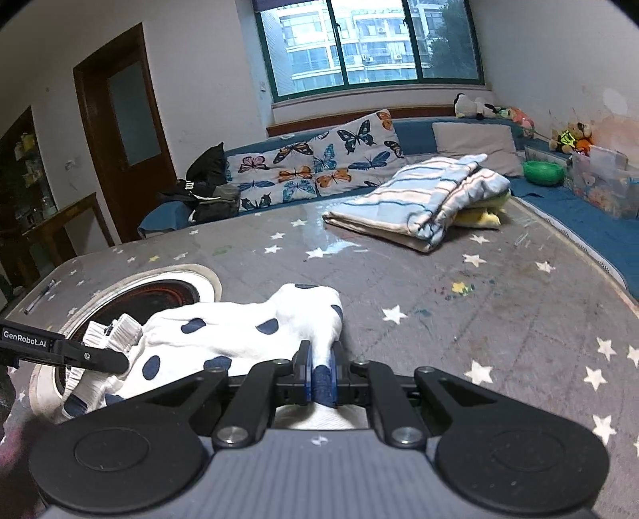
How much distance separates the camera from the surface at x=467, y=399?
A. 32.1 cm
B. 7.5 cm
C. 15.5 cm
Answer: B
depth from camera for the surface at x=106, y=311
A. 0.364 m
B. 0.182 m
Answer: A
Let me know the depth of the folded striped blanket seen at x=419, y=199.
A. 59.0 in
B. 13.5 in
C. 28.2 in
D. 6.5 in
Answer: B
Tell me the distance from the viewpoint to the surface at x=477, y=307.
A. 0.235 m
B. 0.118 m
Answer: A
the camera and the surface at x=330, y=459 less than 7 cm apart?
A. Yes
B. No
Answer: A
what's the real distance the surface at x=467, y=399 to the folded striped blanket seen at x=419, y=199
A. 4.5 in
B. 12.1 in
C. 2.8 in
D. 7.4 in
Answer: B
